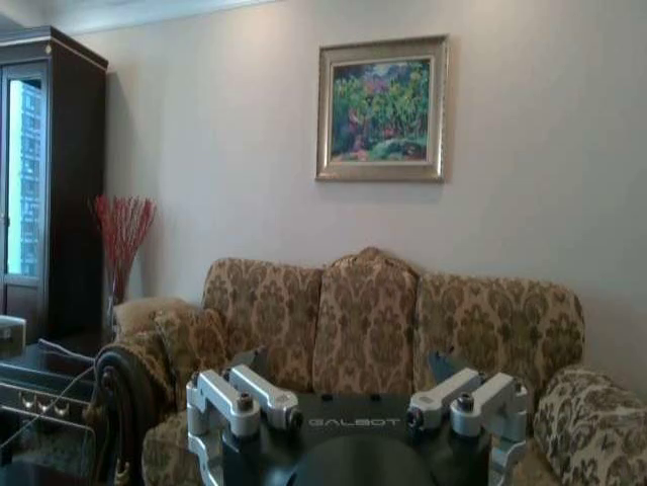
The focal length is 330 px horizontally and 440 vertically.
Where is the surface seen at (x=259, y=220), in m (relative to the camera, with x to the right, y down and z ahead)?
(-0.479, -0.151, 2.318)

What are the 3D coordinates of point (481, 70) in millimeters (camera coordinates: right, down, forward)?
(916, -792, 1939)

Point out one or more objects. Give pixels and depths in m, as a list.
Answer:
- framed painting [382, 108]: 2.076 m
- sofa [404, 323]: 1.739 m

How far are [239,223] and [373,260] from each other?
1.002 meters

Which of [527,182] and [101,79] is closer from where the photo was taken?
[527,182]

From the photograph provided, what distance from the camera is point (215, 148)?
7.922 ft

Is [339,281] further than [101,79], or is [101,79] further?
[101,79]

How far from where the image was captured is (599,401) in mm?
1193

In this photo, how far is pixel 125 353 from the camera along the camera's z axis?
1.481 meters

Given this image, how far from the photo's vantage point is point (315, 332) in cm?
186.2

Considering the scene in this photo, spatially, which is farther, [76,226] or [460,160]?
[76,226]

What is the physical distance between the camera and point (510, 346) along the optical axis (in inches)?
61.30

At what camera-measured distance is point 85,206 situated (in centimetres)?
251.3

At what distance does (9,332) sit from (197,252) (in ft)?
3.760

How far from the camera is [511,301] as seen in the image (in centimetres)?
159.9

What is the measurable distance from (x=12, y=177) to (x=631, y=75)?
157.09 inches

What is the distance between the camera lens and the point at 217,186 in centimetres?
240.9

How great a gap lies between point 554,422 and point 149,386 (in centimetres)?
173.4
